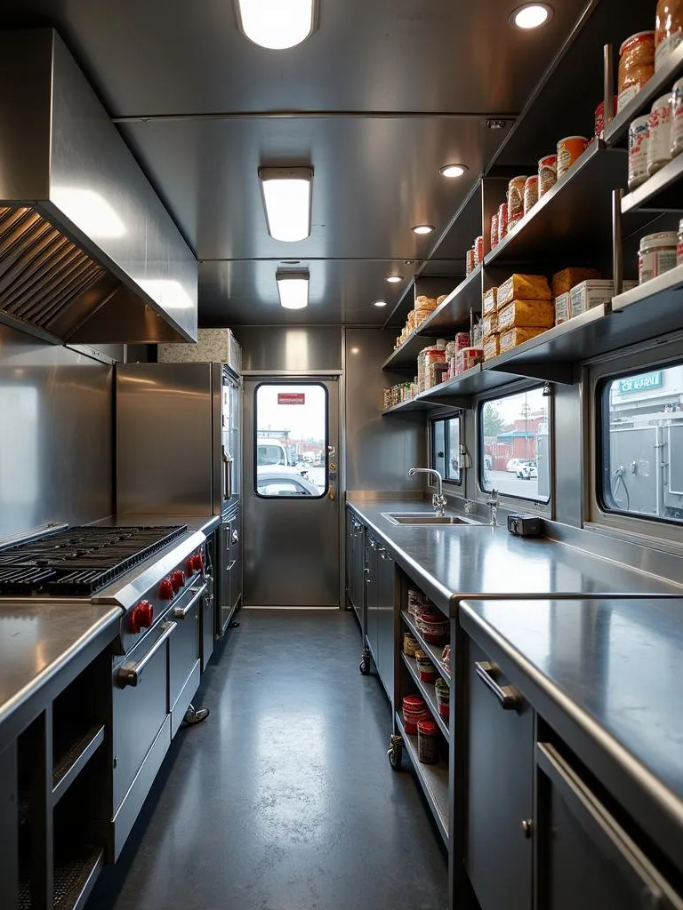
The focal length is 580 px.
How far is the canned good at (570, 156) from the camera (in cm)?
165.5
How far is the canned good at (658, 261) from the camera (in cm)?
123.9
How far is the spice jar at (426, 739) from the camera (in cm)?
216.6
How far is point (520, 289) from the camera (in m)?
2.05
